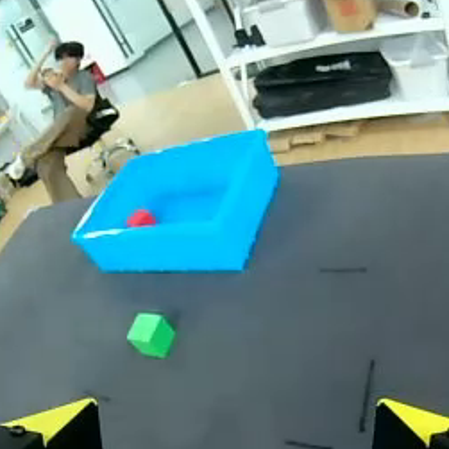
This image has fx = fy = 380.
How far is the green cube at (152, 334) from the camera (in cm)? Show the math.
Actual size: about 4.2 cm
Opposite edges: (133, 326), (173, 343)
Size in pixels = sqrt((173 - 133)^2 + (343 - 326)^2) = 43 px
Depth = focal length * actual size / size in pixels = 380 * 4.2 / 43 = 37.1 cm
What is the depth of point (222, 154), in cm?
46.8
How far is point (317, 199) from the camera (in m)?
0.424
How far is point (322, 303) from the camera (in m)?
0.330
